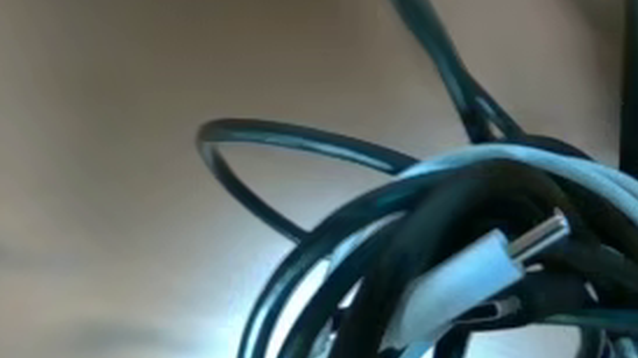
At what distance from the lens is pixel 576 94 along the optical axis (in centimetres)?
26.6

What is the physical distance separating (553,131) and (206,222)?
0.458 ft

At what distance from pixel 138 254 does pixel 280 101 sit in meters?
0.092

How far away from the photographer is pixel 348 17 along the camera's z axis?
285mm

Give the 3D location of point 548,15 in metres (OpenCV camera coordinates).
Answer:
(0.079, -0.056, 0.266)

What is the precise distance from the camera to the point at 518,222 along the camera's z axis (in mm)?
118

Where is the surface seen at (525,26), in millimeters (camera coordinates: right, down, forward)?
(72, -53, 268)

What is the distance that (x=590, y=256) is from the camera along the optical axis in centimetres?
11.9

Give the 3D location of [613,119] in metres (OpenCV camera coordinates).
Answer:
(0.101, -0.020, 0.264)

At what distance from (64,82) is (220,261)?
101 mm

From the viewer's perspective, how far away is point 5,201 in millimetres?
336

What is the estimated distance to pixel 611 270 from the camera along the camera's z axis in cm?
12.0

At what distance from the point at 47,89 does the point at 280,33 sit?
0.353 feet

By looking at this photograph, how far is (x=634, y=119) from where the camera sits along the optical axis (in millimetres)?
262

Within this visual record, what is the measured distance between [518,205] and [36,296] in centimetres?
27.7

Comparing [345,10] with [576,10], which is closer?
[576,10]

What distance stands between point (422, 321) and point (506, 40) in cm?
18.7

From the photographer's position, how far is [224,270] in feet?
1.021

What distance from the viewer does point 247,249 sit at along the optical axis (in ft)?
1.007
